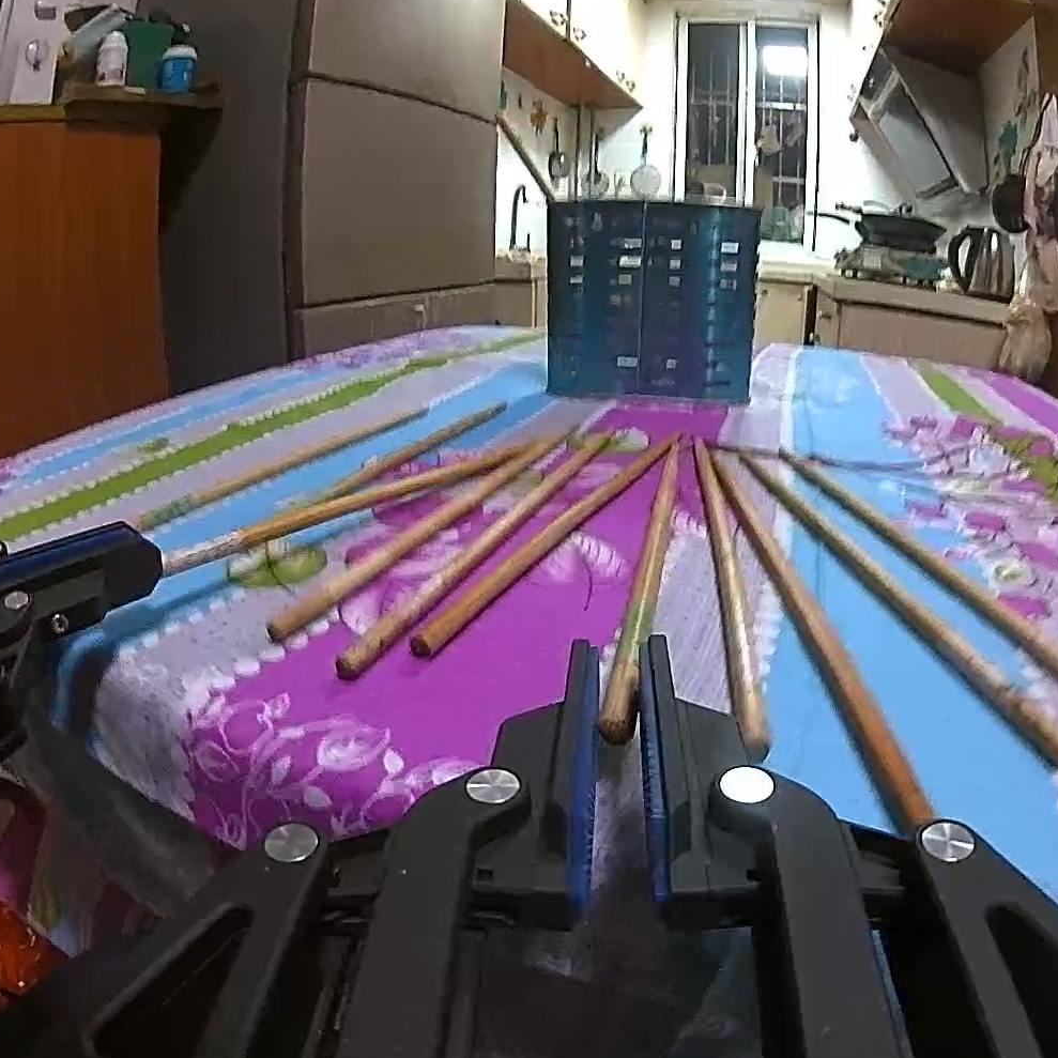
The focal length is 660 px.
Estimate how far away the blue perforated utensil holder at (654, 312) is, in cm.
45.9
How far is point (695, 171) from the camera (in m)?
3.33
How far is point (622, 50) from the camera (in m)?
2.61
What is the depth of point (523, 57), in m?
2.23
